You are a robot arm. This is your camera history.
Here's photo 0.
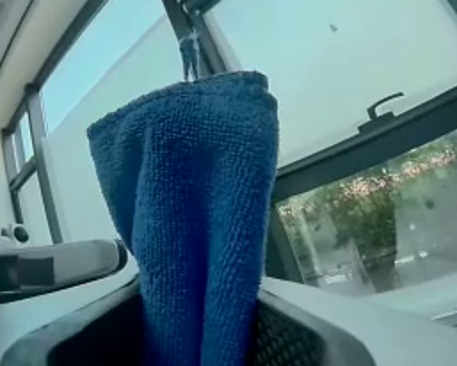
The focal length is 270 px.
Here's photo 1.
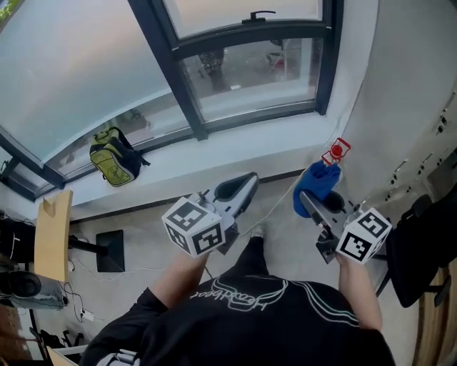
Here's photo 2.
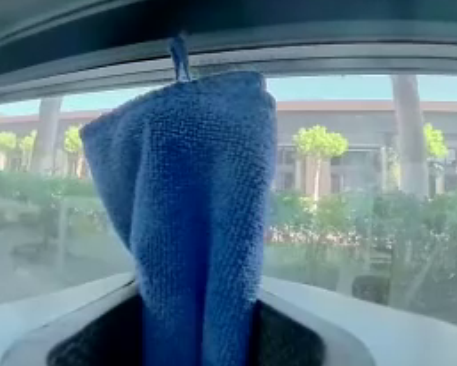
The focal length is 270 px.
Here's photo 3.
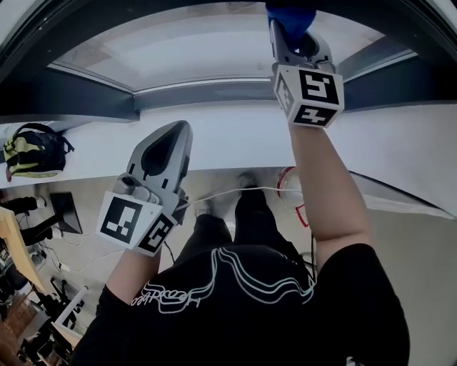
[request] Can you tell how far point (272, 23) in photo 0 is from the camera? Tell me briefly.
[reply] Its depth is about 0.89 m.
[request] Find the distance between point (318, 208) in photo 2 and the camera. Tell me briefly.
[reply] Roughly 0.16 m from the viewpoint.
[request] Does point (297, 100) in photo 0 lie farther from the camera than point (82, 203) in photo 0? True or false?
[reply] False.
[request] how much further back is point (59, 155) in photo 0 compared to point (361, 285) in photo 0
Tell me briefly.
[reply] 0.89 m more distance.
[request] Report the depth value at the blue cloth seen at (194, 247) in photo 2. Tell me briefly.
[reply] I'd say 0.08 m.
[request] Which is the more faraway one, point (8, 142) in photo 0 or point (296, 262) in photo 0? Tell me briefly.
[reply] Point (8, 142) in photo 0 is further.
